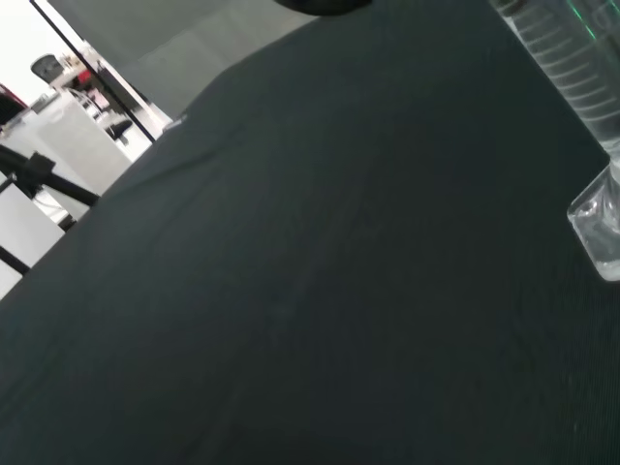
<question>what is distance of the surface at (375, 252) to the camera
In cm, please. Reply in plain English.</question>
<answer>The estimated depth of the surface at (375, 252) from the camera is 30.1 cm.</answer>
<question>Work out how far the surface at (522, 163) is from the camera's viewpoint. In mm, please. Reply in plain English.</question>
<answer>The camera sees the surface at (522, 163) at a depth of 287 mm.</answer>
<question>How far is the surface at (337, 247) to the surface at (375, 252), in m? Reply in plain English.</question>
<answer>The 3D distance between the surface at (337, 247) and the surface at (375, 252) comes to 0.031 m.</answer>
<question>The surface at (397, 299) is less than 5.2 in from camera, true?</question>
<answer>nope</answer>
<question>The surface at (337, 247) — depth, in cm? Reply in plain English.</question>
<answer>The depth of the surface at (337, 247) is 32.6 cm.</answer>
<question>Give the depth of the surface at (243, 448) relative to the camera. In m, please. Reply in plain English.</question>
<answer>Measured from the camera, the surface at (243, 448) is 0.248 m away.</answer>
